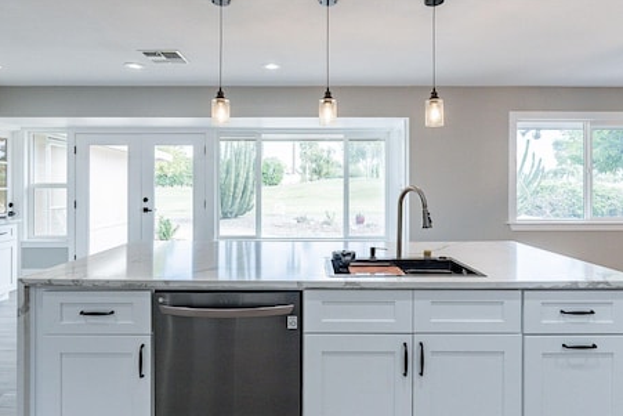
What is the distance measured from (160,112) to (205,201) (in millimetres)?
1317

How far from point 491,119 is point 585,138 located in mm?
1177

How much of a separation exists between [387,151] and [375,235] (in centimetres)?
116

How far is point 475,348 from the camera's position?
1.83 meters

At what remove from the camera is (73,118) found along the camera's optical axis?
4905mm

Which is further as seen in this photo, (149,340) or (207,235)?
(207,235)

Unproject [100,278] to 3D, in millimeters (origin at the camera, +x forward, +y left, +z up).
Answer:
(1777, 870, -289)

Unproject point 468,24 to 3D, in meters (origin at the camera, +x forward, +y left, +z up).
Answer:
(3.12, -1.11, 1.30)

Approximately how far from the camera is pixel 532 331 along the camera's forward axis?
184cm

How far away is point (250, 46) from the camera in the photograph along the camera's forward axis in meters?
3.53

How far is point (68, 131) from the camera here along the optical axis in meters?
5.61

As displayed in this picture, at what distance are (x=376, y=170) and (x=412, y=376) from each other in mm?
4370

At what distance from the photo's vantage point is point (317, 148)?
5.96 m

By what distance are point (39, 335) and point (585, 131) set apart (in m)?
5.67

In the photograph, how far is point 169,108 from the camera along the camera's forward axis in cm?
487

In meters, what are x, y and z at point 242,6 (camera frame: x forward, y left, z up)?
(2.77, 0.44, 1.29)

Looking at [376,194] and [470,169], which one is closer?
[470,169]

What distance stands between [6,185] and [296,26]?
16.0 feet

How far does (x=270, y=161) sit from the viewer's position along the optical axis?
19.3 ft

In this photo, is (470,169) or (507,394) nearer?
(507,394)

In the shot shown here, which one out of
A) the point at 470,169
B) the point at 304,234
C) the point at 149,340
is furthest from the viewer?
the point at 304,234

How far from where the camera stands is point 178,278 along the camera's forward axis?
1808 millimetres

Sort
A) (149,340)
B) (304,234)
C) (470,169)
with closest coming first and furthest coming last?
(149,340), (470,169), (304,234)
